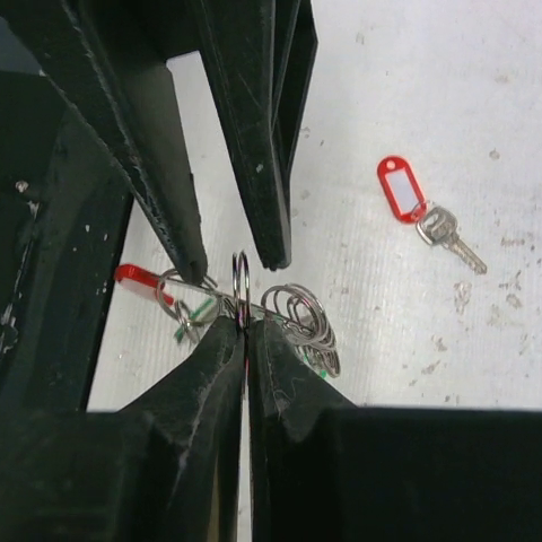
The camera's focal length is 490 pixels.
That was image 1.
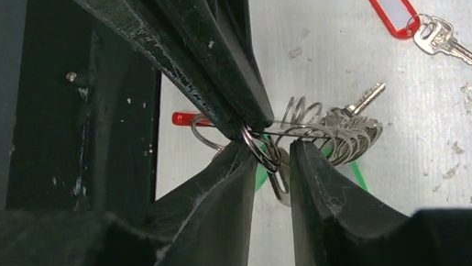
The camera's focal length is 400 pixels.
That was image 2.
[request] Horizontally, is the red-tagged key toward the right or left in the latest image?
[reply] right
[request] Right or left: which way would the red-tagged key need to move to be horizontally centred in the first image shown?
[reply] left
